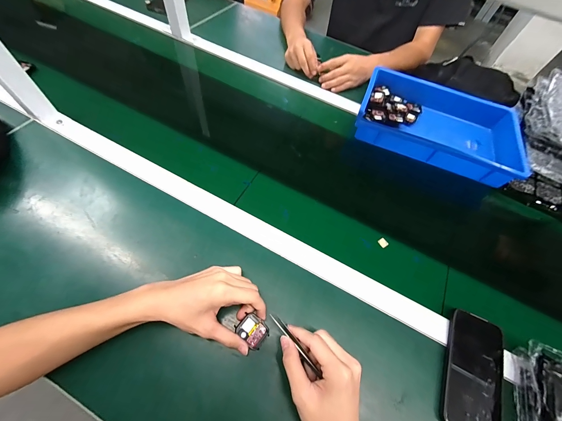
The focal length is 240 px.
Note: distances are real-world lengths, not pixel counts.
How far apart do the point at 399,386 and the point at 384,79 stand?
0.69 m

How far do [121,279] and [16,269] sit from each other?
0.16m

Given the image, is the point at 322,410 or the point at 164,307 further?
the point at 164,307

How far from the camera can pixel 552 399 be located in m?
0.31

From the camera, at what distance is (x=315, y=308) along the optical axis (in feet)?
1.27

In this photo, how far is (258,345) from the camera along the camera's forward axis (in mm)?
353

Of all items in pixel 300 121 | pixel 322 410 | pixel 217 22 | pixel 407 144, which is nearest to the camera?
pixel 322 410

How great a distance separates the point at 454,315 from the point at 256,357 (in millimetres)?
316

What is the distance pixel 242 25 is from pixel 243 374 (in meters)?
1.03

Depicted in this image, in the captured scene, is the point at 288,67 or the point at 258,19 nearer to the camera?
the point at 288,67

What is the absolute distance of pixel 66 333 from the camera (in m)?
0.29

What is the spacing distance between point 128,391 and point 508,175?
765 mm

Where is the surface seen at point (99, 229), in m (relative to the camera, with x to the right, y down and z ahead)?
(-0.318, 0.033, 0.423)

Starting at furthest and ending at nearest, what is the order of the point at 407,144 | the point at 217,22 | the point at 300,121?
1. the point at 217,22
2. the point at 300,121
3. the point at 407,144

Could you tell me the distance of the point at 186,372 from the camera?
32.2 centimetres

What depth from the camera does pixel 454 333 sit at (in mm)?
375

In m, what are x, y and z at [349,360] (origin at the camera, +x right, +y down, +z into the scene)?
(0.083, 0.183, 0.295)

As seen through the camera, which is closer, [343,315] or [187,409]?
[187,409]

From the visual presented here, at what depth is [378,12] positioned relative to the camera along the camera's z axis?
818 millimetres

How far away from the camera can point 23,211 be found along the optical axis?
1.375ft

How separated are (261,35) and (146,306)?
939 millimetres

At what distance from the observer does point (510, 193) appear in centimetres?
54.2

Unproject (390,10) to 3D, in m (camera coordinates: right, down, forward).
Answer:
(0.362, -0.661, 0.797)
